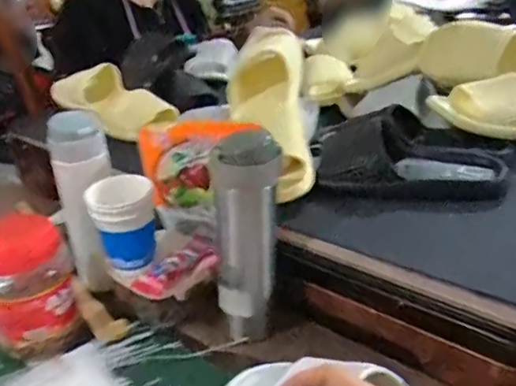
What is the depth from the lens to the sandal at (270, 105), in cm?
70.9
